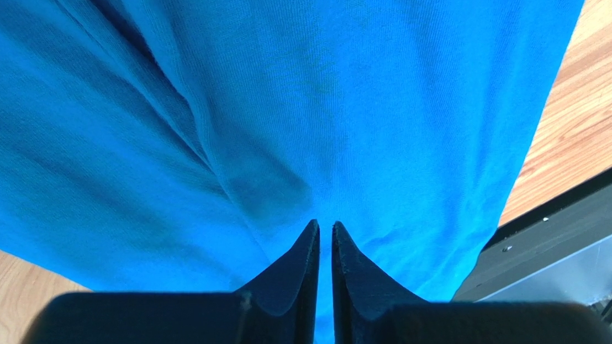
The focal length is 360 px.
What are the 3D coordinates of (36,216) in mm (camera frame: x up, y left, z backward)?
(-14, 84, -116)

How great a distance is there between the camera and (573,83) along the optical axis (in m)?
0.152

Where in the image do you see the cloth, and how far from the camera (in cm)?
(342,105), 12.5 cm

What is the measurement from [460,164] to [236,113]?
0.350 feet

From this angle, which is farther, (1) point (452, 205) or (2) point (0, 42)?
(1) point (452, 205)

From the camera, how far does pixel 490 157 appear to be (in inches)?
6.60

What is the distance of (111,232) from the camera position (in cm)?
13.3

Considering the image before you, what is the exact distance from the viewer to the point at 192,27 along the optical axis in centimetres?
9.3

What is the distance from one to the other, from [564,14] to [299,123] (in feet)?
0.322

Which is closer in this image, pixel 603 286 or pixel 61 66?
pixel 61 66

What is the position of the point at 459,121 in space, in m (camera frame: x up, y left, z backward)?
(0.021, -0.062, -0.142)

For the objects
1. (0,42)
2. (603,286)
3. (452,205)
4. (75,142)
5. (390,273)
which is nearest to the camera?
(0,42)

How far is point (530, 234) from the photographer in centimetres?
27.1

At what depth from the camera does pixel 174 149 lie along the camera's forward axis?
118mm

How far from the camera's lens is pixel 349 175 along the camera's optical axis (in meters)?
0.152

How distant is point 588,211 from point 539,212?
0.054 meters

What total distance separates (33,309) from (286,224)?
0.122m

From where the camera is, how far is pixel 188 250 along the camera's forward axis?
15.8cm
